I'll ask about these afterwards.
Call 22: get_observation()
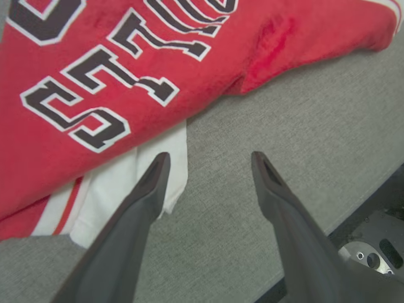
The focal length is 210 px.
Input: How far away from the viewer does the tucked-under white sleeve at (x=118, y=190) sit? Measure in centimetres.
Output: 14 cm
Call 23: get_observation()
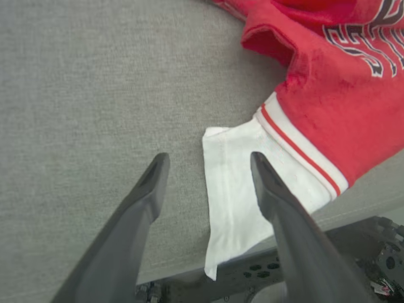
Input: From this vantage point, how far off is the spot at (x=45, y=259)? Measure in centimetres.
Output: 13 cm
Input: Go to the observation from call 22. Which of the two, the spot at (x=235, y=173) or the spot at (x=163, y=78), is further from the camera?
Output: the spot at (x=235, y=173)
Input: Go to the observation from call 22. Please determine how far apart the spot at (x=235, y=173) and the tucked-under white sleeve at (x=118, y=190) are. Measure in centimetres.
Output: 8 cm
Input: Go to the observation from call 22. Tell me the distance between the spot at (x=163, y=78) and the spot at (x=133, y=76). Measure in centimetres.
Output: 2 cm
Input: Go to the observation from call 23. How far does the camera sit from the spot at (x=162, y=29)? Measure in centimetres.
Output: 15 cm
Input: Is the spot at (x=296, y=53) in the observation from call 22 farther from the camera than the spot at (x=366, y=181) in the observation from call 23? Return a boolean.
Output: false
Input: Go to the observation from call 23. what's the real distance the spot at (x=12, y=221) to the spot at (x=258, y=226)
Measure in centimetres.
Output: 17 cm
